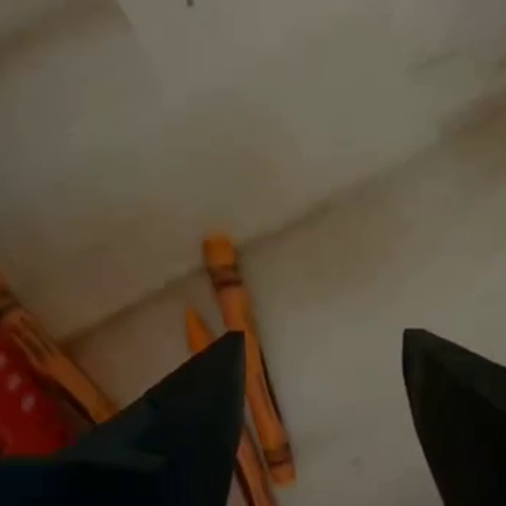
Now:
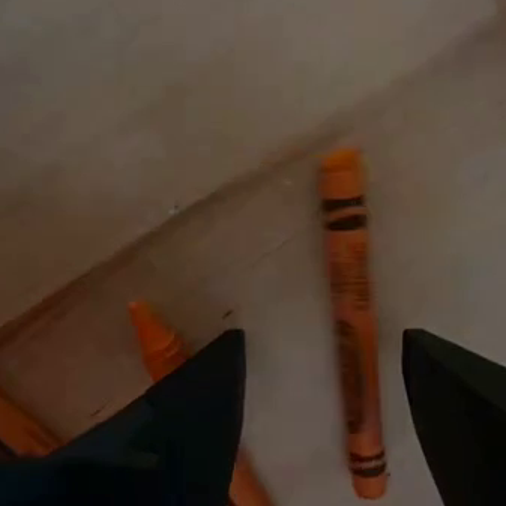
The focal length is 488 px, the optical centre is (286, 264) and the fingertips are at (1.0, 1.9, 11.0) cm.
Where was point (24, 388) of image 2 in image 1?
[99, 369]
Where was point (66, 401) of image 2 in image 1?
[126, 381]
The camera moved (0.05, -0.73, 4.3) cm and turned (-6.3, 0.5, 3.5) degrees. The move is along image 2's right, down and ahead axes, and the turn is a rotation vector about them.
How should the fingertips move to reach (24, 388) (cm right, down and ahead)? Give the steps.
Same point in image 1: (99, 369)
Lens distortion: small
Corrected for the turn = (99, 369) rotated by (6.3, -0.5, -3.5) degrees = (103, 325)
Parallax in x = 103 − 24 = 79 px
Pixels from centre = 103 − 286 = -183 px
Depth = (focal length × move right − pixels from centre × move ahead) ÷ parallax = (488 × 0.05 − (-183) × 4.3) ÷ 79 = (24.4 − (-786.9)) ÷ 79 = 811.3 ÷ 79 = 10.3 cm
Right of the camera = (x − centre x) × depth ÷ focal length = (24 − 286) × 10.3 ÷ 488 = -5.5 cm
Down from the camera = (y − centre y) × depth ÷ focal length = (388 − 264) × 10.3 ÷ 488 = 2.6 cm
From the fingertips = (right, down, depth) − fingertips = (-5.5, 2.6, 10.3) − (1.0, 1.9, 11.0) = (-6.5, 0.7, -0.7) cm
Between the fingers? no
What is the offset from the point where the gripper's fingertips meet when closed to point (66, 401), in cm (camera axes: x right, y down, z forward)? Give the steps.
Same point in image 1: (126, 381)
Lens distortion: small
Corrected for the turn = (126, 381) rotated by (6.3, -0.5, -3.5) degrees = (130, 335)
Parallax in y = 335 − 401 = -66 px
Pixels from centre = 335 − 264 = 71 px
Depth = (focal length × move down − pixels from centre × move ahead) ÷ parallax = (488 × (-0.73) − 71 × 4.3) ÷ (-66) = (-356.24 − 305.3) ÷ (-66) = -661.54 ÷ (-66) = 10.0 cm
Right of the camera = (x − centre x) × depth ÷ focal length = (66 − 286) × 10.0 ÷ 488 = -4.5 cm
Down from the camera = (y − centre y) × depth ÷ focal length = (401 − 264) × 10.0 ÷ 488 = 2.8 cm
From the fingertips = (right, down, depth) − fingertips = (-4.5, 2.8, 10.0) − (1.0, 1.9, 11.0) = (-5.5, 0.9, -1.0) cm
Between the fingers? no
